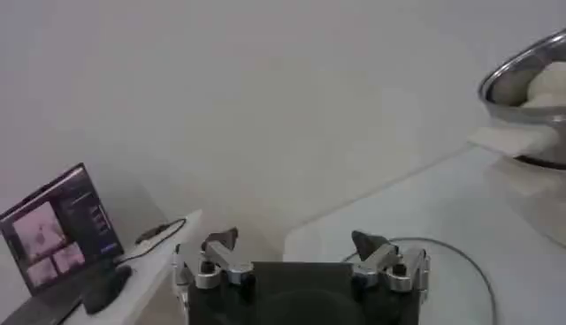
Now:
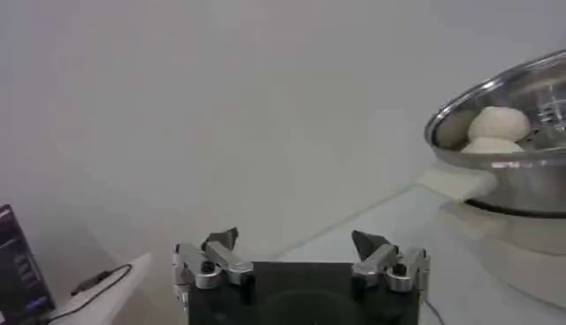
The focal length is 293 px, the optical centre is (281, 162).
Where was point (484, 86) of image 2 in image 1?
[552, 40]
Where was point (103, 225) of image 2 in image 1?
[157, 184]
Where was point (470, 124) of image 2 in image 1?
[531, 81]
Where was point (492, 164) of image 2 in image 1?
[552, 118]
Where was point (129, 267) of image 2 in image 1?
[184, 221]
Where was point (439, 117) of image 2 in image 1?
[496, 74]
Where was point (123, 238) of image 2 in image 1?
[175, 197]
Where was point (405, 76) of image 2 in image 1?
[457, 35]
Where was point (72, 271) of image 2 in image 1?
[132, 224]
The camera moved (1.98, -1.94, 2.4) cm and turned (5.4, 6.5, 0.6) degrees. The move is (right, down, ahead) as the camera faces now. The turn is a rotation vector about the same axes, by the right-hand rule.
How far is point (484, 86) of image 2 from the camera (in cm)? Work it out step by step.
Match in image 1: (552, 40)
Lens distortion: small
Corrected for the turn = (552, 40) rotated by (-5.4, -6.5, -0.6) degrees = (488, 78)
Parallax in y = 78 - 86 = -8 px, too small to triangulate
Depth by eye ≈ 44.7 cm
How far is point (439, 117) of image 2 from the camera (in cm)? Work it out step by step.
Match in image 1: (496, 74)
Lens distortion: small
Corrected for the turn = (496, 74) rotated by (-5.4, -6.5, -0.6) degrees = (444, 107)
Parallax in y = 107 - 117 = -10 px
Pixels from centre = 107 - 162 = -55 px
Depth = (focal length · move down - pixels from centre · move ahead) / parallax = (293 · (-1.94) - (-55) · 2.4) / (-10) = (-568.42 - (-132)) / (-10) = -436.42 / (-10) = 43.6 cm
